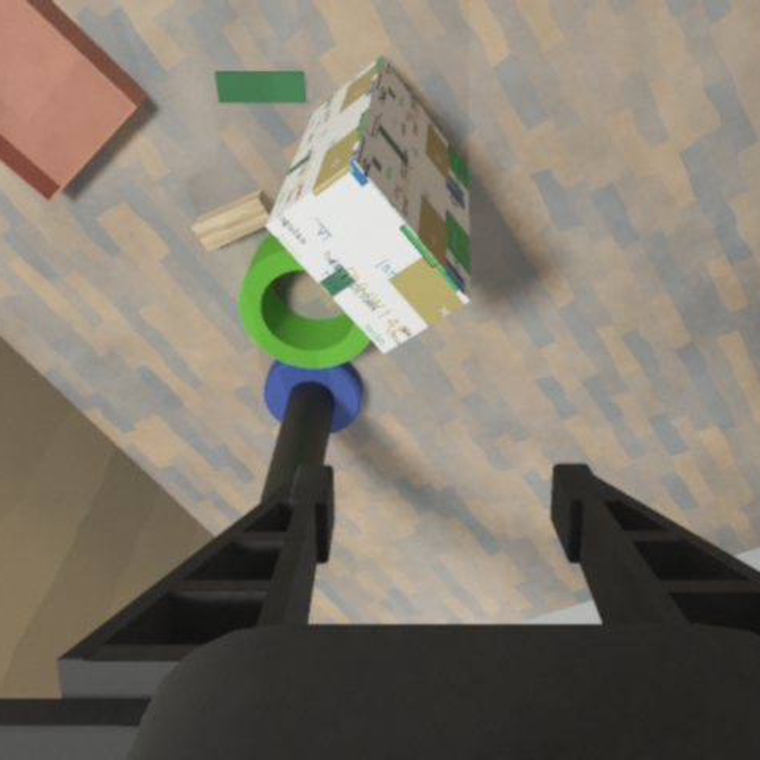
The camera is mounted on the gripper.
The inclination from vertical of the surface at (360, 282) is 90 degrees.
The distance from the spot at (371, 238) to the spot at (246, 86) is 8.5 in.
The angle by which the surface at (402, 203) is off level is 90 degrees.
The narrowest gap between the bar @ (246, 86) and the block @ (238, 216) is 2.7 in.
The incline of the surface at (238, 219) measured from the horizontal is 1 degree.
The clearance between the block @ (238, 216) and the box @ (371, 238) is 2.9 in.
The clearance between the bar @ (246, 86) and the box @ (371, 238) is 0.3 in.
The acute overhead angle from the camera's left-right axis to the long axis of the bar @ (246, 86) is 1 degree.
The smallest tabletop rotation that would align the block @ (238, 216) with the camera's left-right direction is 26 degrees.
